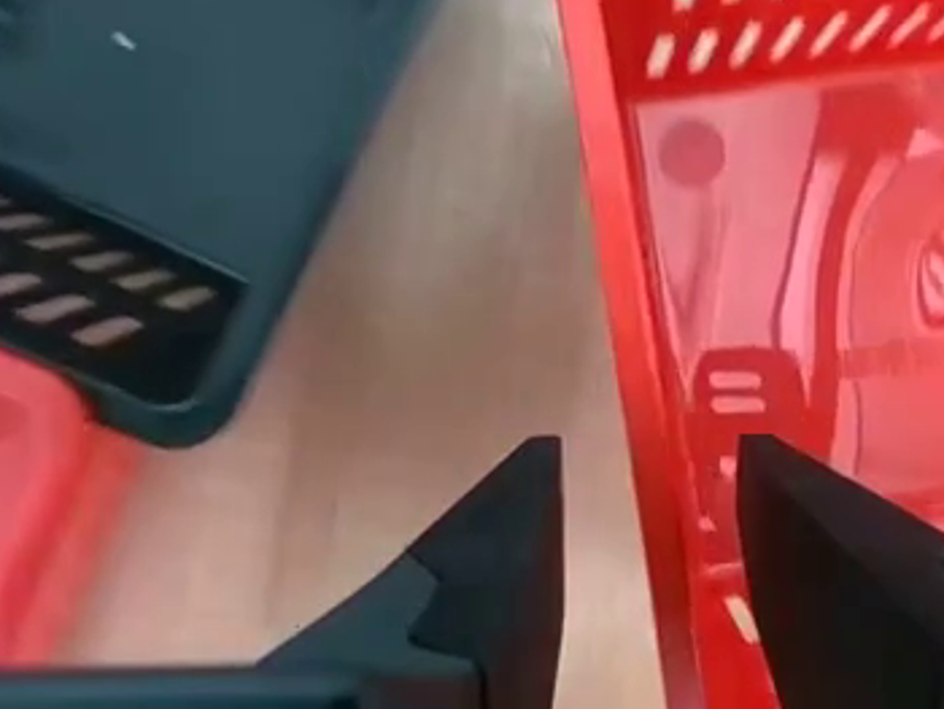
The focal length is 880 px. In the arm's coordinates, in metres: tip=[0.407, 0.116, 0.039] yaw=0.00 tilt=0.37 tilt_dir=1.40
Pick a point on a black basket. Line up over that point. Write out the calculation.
Black basket: at (68, 44)
Going straight down, the gripper lands at: (666, 489)
Offset right in the image ≈ -0.094 m
Offset up in the image ≈ 0.068 m
Image right, in the arm's axes = (cos(yaw), sin(yaw)) = (cos(0.00), sin(0.00)) = (1.000, 0.000)
Image up, in the arm's axes = (-sin(yaw), cos(yaw)) = (0.000, 1.000)
Move = offset right · image right + offset up · image up = -0.094 · (1.000, 0.000) + 0.068 · (0.000, 1.000) = (-0.094, 0.068) m
Target = tip + move = (0.407, 0.116) + (-0.094, 0.068) = (0.313, 0.184) m
Length of the move = √((-0.094)² + 0.068²) = 0.116 m
Lined up to begin with (within 0.02 m)? 0.116 ≥ 0.02, so no
